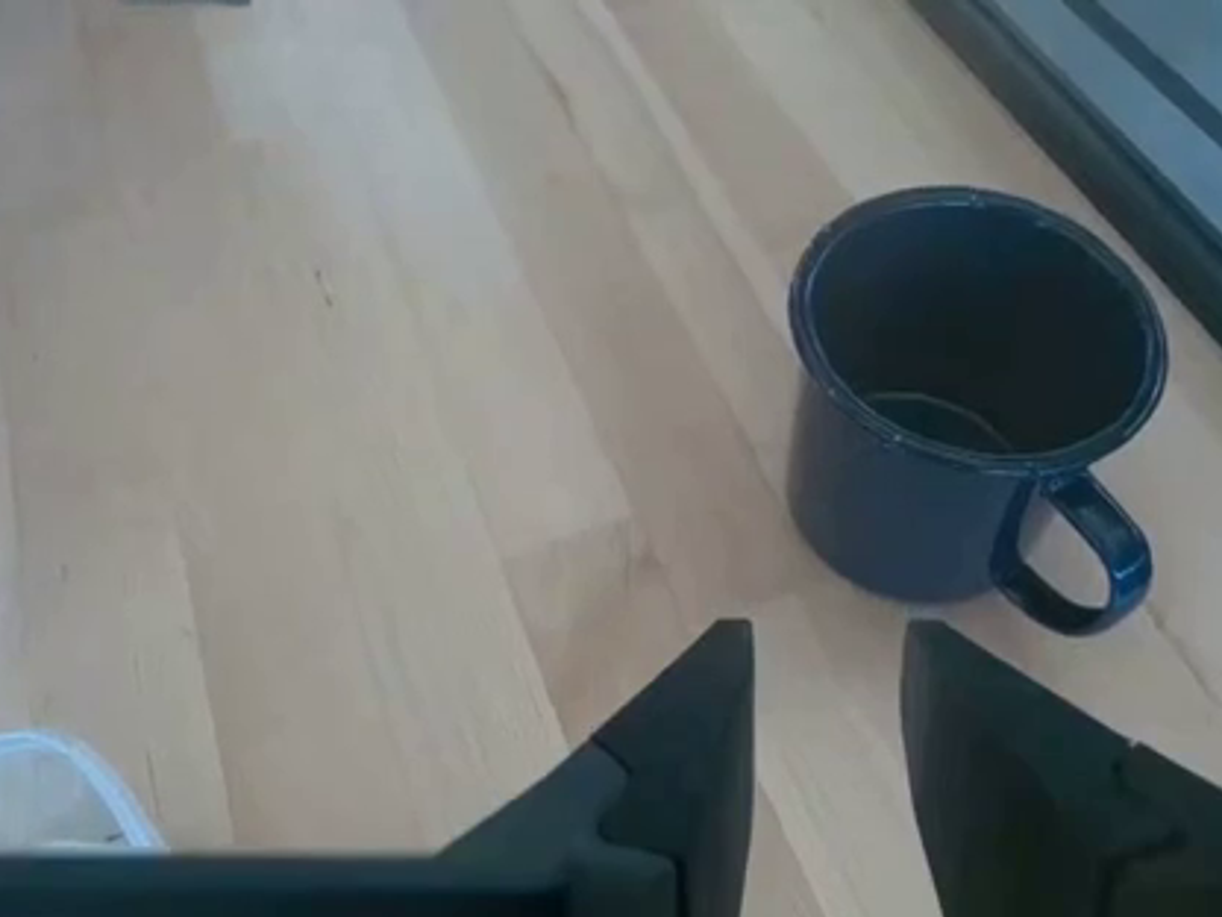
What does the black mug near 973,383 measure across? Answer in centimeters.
9.2 centimeters
